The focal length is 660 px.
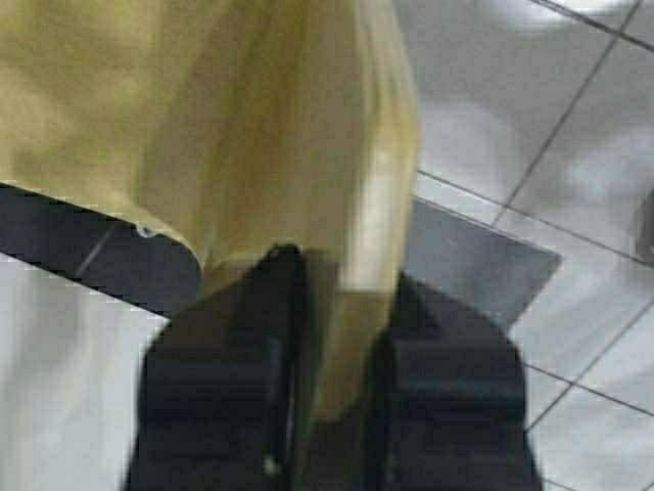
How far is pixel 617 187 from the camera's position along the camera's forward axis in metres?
0.931

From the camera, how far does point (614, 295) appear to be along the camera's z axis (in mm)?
1038

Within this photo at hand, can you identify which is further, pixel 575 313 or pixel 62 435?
pixel 575 313

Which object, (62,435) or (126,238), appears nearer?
(62,435)

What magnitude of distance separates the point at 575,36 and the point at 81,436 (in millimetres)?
780

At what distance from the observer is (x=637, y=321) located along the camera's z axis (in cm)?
106.0

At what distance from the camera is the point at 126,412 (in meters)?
0.849

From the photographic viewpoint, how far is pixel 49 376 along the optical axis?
0.834 metres

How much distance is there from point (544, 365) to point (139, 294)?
682mm

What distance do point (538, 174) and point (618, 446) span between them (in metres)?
0.614

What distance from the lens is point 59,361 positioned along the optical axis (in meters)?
0.854

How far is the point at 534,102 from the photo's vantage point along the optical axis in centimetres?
88.0

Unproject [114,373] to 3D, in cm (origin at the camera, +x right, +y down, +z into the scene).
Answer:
(-32.1, 19.5, 87.7)

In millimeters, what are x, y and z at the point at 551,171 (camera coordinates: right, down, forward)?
(273, -79, 933)

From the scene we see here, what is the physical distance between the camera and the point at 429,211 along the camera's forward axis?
996mm

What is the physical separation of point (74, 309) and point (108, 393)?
13.9cm

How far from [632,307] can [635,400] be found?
0.724ft

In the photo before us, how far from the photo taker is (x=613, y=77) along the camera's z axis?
845 mm

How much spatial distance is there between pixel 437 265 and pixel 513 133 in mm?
251

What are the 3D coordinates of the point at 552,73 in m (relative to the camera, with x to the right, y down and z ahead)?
(0.251, -0.199, 0.852)
